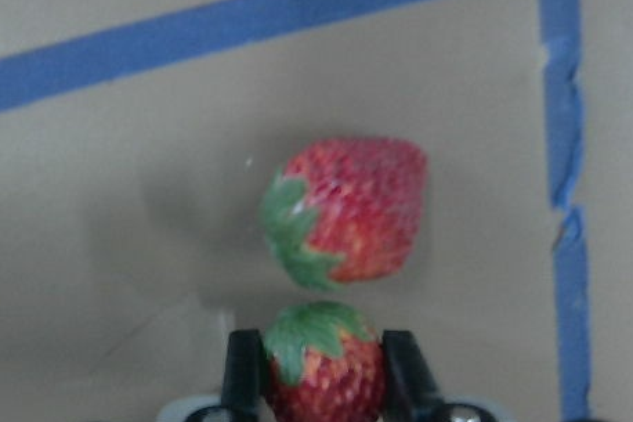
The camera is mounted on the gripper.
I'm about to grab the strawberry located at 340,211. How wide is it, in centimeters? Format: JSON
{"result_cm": 3.2}
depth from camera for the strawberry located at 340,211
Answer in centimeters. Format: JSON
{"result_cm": 12.3}
